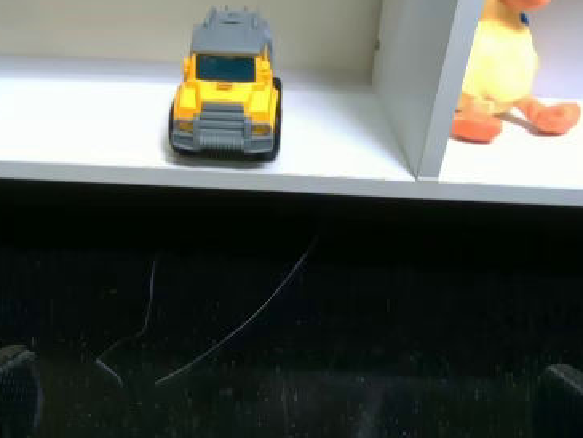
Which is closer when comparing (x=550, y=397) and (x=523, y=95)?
(x=550, y=397)

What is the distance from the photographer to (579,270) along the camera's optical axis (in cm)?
39.5

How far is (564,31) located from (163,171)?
12.69 inches

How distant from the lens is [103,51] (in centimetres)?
44.3

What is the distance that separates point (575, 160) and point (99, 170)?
28.8 cm

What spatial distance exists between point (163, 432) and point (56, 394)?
0.207 feet

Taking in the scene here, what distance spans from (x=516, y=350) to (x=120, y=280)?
255mm

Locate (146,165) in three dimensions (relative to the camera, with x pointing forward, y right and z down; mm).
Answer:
(290, -83, -30)

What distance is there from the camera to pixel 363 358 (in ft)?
0.99

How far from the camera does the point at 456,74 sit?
0.26 m

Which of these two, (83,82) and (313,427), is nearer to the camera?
(313,427)

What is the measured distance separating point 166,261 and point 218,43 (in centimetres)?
16.1

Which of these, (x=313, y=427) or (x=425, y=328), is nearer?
(x=313, y=427)

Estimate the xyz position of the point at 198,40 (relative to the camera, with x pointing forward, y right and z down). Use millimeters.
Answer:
(275, -50, -95)

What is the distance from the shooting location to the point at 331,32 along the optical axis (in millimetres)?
438

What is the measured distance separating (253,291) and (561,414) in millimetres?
265

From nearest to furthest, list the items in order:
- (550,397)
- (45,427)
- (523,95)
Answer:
(550,397) → (45,427) → (523,95)

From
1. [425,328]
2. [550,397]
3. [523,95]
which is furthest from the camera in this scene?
[523,95]

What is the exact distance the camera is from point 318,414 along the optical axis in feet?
0.88

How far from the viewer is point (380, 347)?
312mm

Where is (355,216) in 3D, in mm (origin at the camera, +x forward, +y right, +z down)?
(435, 52, -2)

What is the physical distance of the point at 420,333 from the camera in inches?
12.77

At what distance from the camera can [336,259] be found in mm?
383
